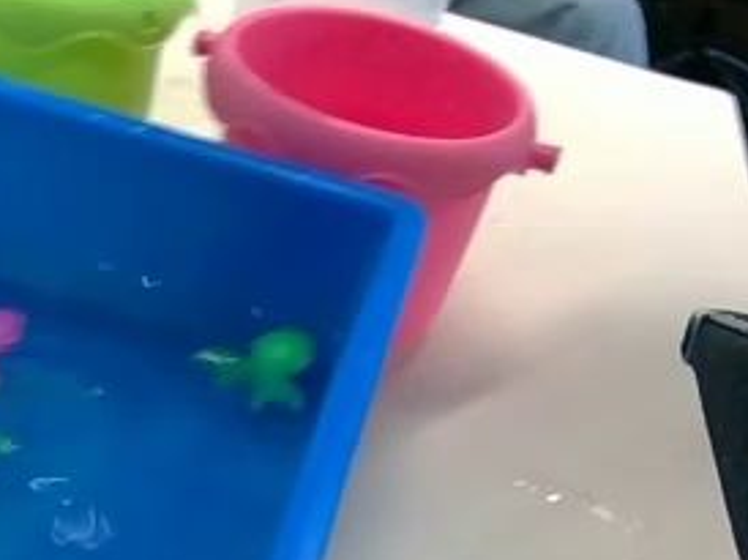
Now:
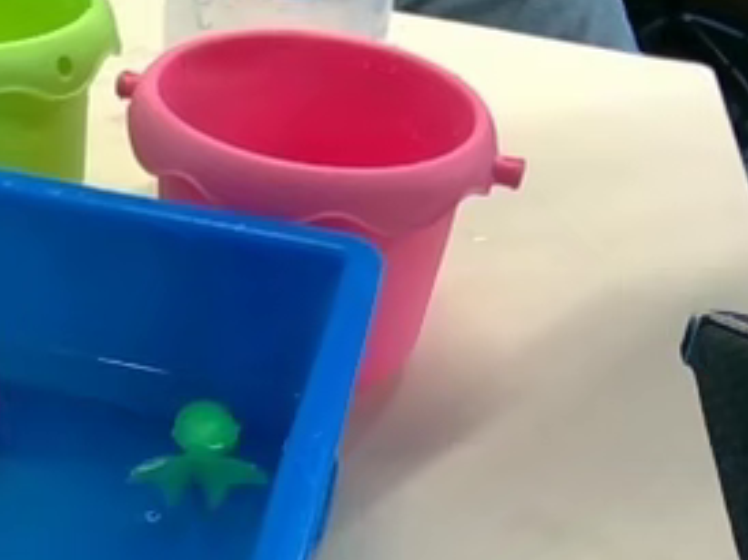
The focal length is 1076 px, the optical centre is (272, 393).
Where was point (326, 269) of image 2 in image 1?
[375, 223]
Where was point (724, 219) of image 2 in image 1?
[732, 229]
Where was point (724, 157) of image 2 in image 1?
[737, 175]
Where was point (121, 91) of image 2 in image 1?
[198, 48]
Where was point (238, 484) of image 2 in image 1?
[277, 410]
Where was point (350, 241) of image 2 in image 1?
[399, 201]
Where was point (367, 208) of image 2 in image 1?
[418, 173]
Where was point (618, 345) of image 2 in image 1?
[625, 332]
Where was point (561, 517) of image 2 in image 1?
[561, 474]
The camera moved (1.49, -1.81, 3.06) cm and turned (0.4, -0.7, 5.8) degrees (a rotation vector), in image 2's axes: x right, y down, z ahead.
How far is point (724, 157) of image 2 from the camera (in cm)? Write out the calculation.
Same point in image 1: (737, 175)
Lens distortion: small
With the camera's turn undone = (737, 175) rotated by (-0.4, 0.7, -5.8) degrees = (728, 135)
Parallax in y = 135 - 157 = -22 px
Pixels from centre = 135 - 393 = -258 px
Depth = (focal length × move down - pixels from centre × move ahead) / parallax = (1076 × (-1.81) - (-258) × 3.06) / (-22) = (-1947.56 - (-789.48)) / (-22) = -1158.08 / (-22) = 52.6 cm
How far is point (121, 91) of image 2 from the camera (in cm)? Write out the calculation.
Same point in image 1: (198, 48)
Lens distortion: small
With the camera's turn undone = (198, 48) rotated by (-0.4, 0.7, -5.8) degrees = (177, 65)
Parallax in x = 177 - 121 = 56 px
Pixels from centre = 177 - 272 = -95 px
Depth = (focal length × move right - pixels from centre × move ahead) / parallax = (1076 × 1.49 - (-95) × 3.06) / 56 = (1603.24 - (-290.7)) / 56 = 1893.94 / 56 = 33.8 cm
